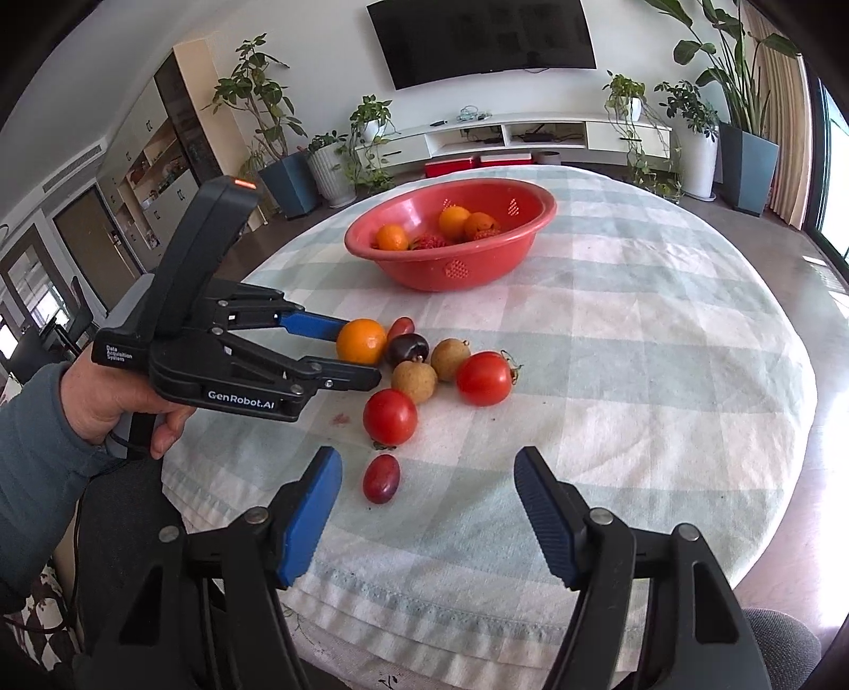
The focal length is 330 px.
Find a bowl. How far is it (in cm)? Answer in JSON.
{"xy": [523, 207], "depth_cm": 28.9}
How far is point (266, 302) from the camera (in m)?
0.21
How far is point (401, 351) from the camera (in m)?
0.21
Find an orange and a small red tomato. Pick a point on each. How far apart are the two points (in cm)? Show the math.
Orange: pixel (361, 341), depth ≈ 21.8 cm
Small red tomato: pixel (381, 477), depth ≈ 16.0 cm
Difference across the image ≈ 7.8 cm
Depth difference = 21.8 - 16.0 = 5.8 cm
Total distance = √(difference across the image² + depth difference²) = √(7.8² + 5.8²) = 9.7 cm
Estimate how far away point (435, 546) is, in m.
0.14
